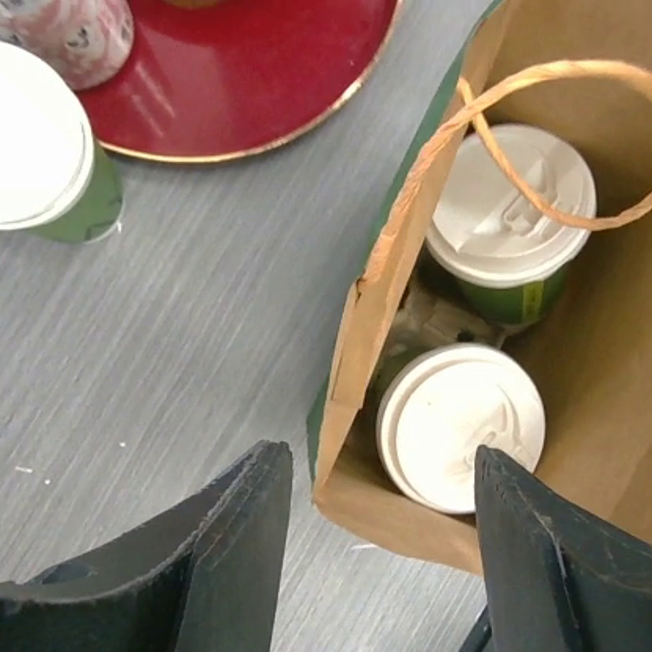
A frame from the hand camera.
Input: How far forward, along the gripper's axis, is the white lid at (464, 398) from the tips of the jaws?
Output: 11.0 cm
Input: Please say distance from gripper finger tip until the red plate at (227, 80).
Output: 37.8 cm
Input: Tell me how far the end effector's fingertips are from the small pink cup at (84, 36).
Output: 35.7 cm
Input: The white lid at (464, 398) is on the left or the right of the end effector?
Output: right
